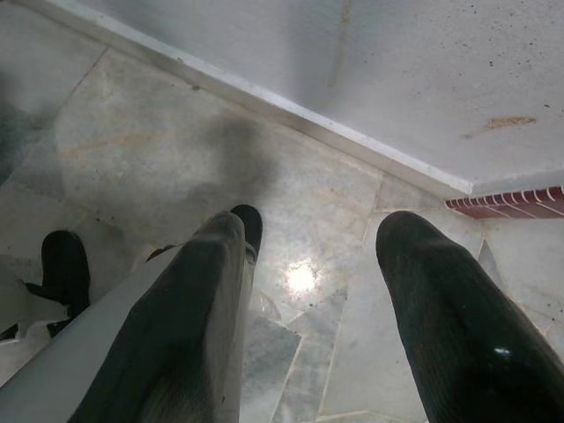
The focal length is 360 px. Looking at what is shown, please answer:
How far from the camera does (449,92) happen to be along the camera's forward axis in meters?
0.351

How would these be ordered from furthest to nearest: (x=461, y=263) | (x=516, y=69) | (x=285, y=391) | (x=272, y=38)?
(x=285, y=391), (x=272, y=38), (x=516, y=69), (x=461, y=263)

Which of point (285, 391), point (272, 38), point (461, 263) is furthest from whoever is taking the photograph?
point (285, 391)

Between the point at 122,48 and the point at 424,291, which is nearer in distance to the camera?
the point at 424,291

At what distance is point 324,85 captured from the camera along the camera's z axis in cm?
45.5

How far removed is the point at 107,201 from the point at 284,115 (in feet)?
1.158

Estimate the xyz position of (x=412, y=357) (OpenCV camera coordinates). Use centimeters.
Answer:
(3.0, 3.4, 8.1)

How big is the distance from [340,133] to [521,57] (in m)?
0.308

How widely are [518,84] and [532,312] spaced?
1.778 feet

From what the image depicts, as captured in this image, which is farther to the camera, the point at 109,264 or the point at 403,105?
the point at 109,264

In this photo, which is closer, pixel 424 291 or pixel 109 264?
pixel 424 291

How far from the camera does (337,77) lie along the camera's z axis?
42.0 centimetres

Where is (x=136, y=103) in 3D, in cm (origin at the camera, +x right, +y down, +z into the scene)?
(-26.6, -19.0, 65.7)

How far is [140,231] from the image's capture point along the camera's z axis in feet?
2.122

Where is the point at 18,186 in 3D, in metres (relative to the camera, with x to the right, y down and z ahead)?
(-0.478, -0.038, 0.650)

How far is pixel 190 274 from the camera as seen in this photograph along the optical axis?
0.223 ft

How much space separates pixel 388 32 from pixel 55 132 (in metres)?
0.615

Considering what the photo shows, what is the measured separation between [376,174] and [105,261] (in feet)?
1.691

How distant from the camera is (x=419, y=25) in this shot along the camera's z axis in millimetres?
282

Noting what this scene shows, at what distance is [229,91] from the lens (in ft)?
1.970

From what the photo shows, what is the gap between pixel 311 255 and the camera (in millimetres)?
648

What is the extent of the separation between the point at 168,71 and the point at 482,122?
0.517 m

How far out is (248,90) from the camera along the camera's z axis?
0.569m
